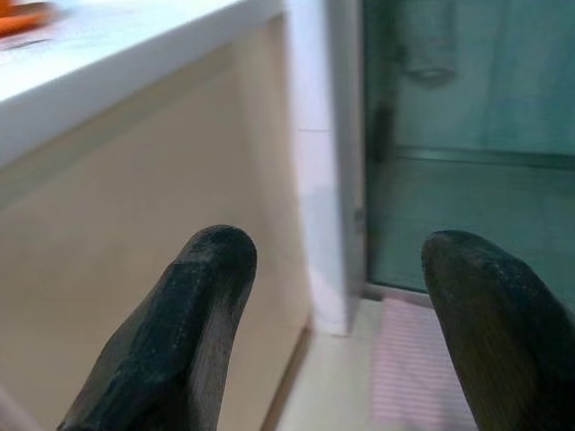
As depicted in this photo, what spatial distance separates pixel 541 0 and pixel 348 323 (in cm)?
81.9

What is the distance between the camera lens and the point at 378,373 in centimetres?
92.6

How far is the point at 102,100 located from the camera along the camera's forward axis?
13.22 inches

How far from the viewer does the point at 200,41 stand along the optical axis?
1.478 ft

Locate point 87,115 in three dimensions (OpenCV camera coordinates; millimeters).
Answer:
(-153, -77, 324)

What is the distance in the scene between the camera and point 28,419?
0.320 m

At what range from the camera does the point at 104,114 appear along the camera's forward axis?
0.339 m

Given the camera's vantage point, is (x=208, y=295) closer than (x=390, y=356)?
Yes

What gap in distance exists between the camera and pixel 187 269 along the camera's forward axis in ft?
0.249

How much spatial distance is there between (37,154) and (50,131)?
0.062 feet

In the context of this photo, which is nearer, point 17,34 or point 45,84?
point 45,84

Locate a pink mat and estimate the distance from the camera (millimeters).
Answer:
(420, 370), 920 millimeters

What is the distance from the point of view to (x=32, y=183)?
0.953 ft

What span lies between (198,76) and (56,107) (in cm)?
18.4

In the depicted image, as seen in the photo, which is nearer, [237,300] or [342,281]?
[237,300]

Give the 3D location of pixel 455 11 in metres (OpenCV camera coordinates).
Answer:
(0.344, -0.418, 0.834)

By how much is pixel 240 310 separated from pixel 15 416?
309 mm

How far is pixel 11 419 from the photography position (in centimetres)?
31.1
